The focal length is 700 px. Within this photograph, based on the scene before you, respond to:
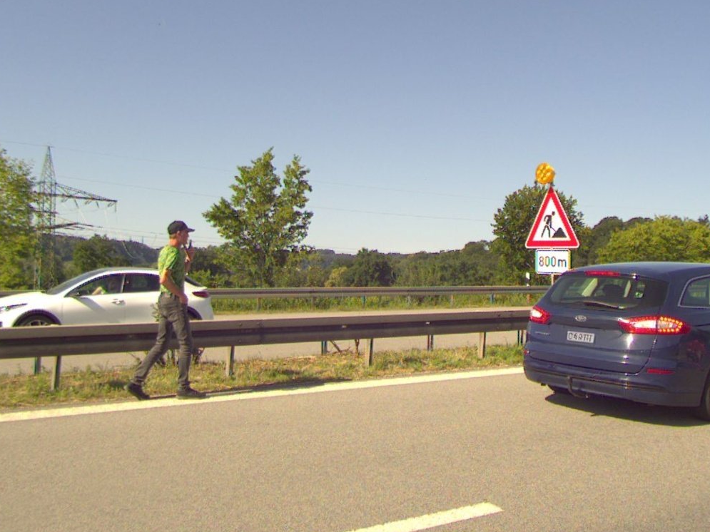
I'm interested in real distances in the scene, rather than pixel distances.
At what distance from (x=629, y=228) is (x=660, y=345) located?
4549cm

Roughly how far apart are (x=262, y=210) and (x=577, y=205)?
22.2m

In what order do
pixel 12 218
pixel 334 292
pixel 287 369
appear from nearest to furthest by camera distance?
pixel 287 369, pixel 12 218, pixel 334 292

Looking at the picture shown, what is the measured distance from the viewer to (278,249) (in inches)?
1205

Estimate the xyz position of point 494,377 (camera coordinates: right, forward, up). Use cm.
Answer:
(168, 850, -129)

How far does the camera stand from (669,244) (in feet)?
161

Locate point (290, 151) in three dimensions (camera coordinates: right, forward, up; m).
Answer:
(-2.78, 30.10, 4.75)

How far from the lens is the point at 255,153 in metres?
29.2

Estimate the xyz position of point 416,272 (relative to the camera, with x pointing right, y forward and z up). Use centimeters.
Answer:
(262, 3001, -23)

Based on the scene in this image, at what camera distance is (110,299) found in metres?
13.4

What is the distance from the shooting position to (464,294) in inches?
1227

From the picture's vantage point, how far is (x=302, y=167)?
30.2 metres

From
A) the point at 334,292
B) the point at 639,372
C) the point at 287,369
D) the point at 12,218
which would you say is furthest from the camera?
the point at 334,292

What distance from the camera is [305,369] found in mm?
8446

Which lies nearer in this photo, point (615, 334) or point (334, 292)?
point (615, 334)

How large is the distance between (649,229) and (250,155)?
1282 inches

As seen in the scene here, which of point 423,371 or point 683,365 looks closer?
point 683,365

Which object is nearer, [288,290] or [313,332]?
[313,332]

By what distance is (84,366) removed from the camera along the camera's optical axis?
31.2ft

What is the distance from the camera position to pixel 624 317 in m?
6.44

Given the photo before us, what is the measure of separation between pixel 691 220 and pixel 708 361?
4624 cm

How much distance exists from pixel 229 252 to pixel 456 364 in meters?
22.5

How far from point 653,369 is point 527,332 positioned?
1.32m
